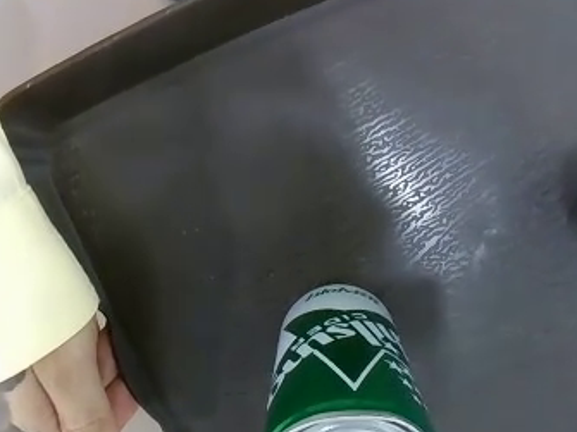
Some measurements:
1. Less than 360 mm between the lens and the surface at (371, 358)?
Yes.
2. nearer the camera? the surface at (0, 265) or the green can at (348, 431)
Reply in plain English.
It looks like the green can at (348, 431) is nearer.
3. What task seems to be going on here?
Possibly handling a can on a tray
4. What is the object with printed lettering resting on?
A dark tray
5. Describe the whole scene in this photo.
A green and white drink can is on a dark, shiny tray with a raised rim. Light glares off a rippled patch of the tray's surface. At the left edge, fingers and a pale cream-coloured piece reach in beside the tray.
